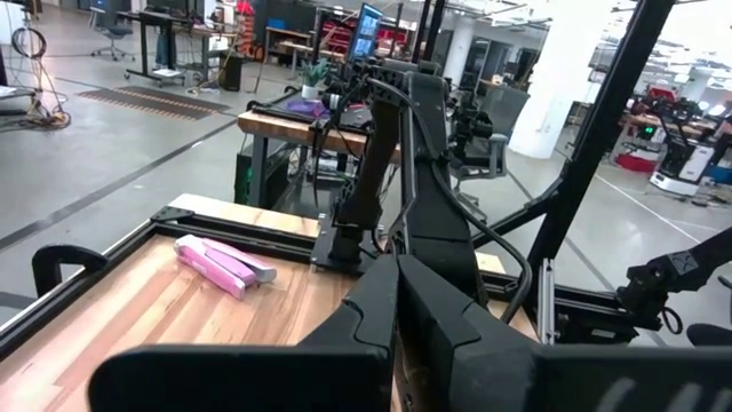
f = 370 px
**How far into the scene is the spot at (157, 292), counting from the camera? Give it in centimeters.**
57.5 cm.

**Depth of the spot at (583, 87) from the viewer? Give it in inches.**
188.1 in.

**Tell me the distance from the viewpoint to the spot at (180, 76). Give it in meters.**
5.347 m.

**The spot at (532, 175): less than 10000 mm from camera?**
Yes.

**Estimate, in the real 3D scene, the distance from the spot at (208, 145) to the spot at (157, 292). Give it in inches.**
136.6 in.

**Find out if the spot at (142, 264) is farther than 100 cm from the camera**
No.

